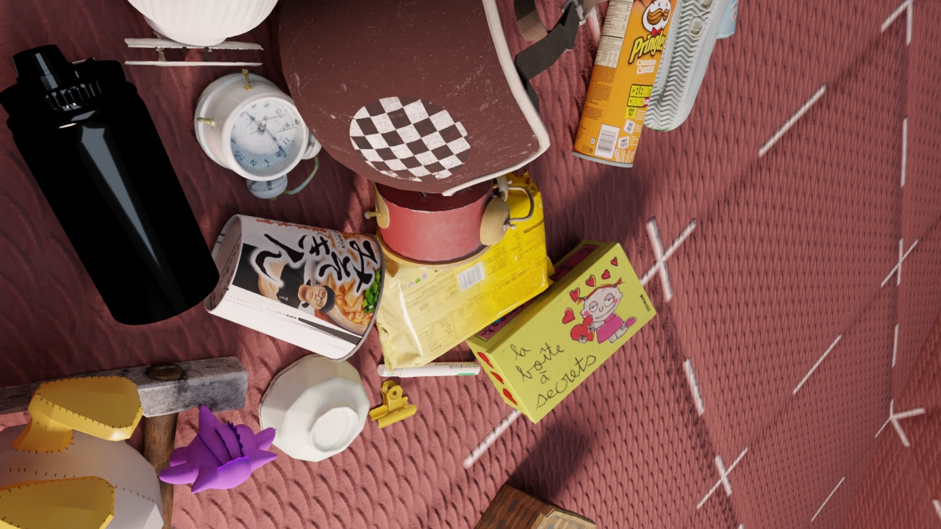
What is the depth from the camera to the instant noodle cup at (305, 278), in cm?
59.9
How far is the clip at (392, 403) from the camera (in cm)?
78.8
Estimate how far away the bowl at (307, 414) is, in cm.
70.4
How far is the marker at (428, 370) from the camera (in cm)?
80.7
